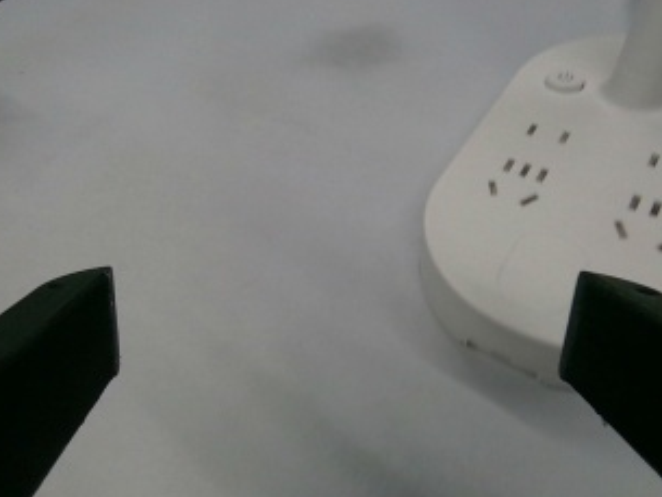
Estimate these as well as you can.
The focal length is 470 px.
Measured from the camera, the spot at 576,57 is 0.230 m away.
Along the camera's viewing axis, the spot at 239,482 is 0.160 m out.
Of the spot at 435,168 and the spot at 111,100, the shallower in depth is the spot at 435,168.
